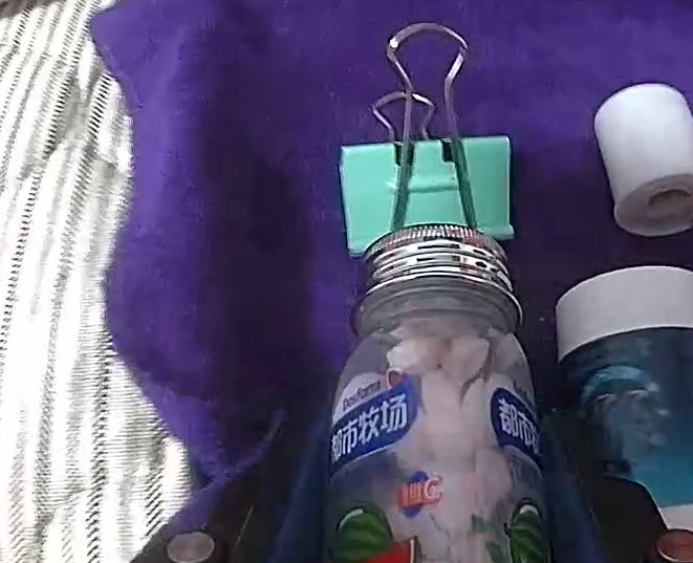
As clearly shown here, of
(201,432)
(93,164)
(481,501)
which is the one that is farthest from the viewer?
(93,164)

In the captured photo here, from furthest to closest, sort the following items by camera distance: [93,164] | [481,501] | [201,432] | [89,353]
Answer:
[93,164] > [89,353] > [201,432] > [481,501]

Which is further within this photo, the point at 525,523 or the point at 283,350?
the point at 283,350

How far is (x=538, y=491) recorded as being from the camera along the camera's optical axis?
9.1 centimetres

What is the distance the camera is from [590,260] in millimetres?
157

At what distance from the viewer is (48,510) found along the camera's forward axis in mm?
139

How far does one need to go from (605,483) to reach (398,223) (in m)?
0.085

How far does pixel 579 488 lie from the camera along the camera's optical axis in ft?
0.277

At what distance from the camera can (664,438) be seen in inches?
4.09

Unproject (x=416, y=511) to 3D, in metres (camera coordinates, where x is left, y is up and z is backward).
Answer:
(-0.009, -0.032, -0.085)

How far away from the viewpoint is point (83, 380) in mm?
153

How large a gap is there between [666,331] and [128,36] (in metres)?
0.154

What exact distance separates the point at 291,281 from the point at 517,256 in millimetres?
56

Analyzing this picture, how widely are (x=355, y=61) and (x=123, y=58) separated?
0.068 meters

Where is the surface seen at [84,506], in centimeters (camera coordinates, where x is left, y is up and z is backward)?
(6.4, -5.4, -13.9)

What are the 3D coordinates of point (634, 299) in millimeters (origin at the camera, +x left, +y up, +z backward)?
(-56, -4, -116)

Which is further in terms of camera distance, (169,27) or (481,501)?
(169,27)

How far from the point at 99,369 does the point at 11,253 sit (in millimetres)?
49

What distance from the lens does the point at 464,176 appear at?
15.1 centimetres

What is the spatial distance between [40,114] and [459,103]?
0.451 ft

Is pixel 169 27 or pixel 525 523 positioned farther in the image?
pixel 169 27

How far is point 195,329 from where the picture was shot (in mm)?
119

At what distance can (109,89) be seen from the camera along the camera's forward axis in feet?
0.649
